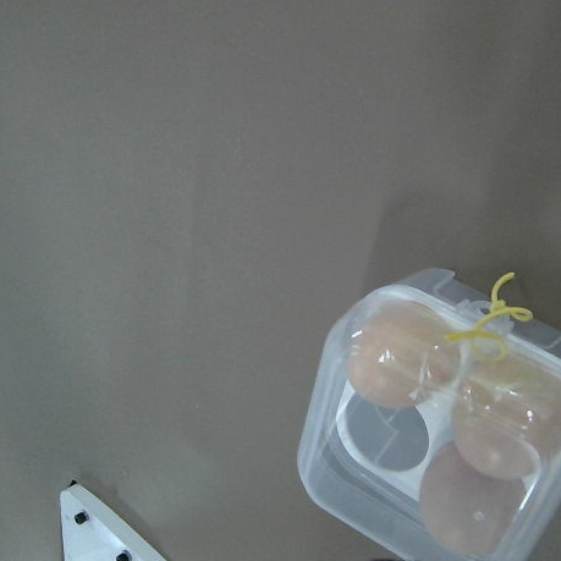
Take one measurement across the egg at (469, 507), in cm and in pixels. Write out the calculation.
Physical span ≈ 3.6 cm
Opposite edges: (422, 482), (507, 527)
Apparent span = √((507 − 422)² + (527 − 482)²) = 96 px
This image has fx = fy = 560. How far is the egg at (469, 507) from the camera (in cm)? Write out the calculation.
Depth = focal length × physical span / apparent span = 560 × 3.6 / 96 = 21.0 cm
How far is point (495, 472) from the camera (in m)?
0.201
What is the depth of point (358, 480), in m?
0.279
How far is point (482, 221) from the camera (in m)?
0.236
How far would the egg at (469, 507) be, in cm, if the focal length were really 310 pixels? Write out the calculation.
Depth = focal length × physical span / apparent span = 310 × 3.6 / 96 = 11.6 cm
